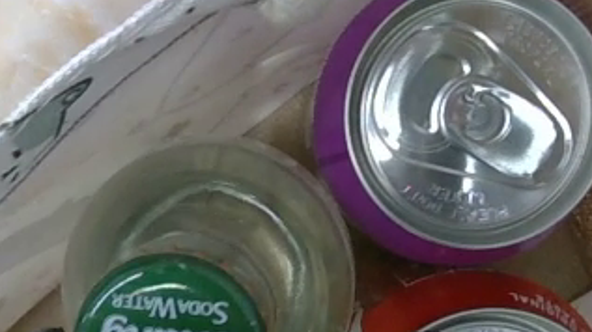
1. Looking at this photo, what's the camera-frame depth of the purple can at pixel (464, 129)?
147 millimeters
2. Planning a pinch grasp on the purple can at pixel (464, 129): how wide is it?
60 millimeters
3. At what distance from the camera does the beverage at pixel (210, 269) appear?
99 millimeters
